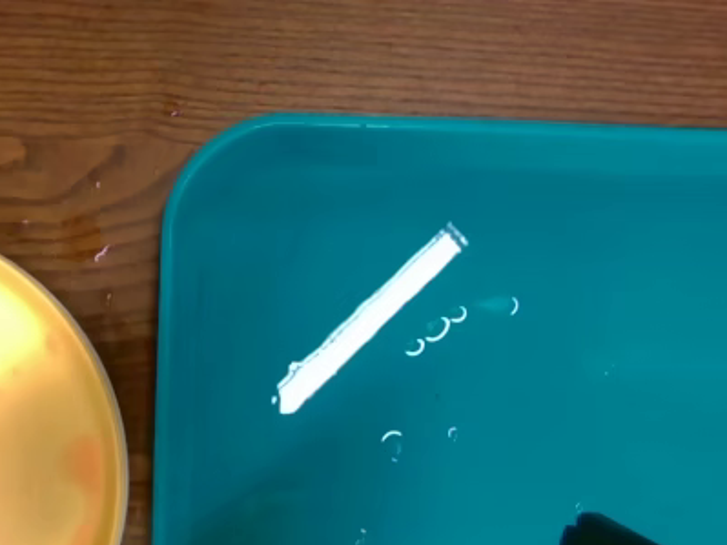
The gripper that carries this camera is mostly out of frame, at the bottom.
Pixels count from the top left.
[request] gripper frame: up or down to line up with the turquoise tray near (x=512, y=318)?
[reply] down
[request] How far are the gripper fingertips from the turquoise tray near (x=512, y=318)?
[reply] around 18.0 centimeters
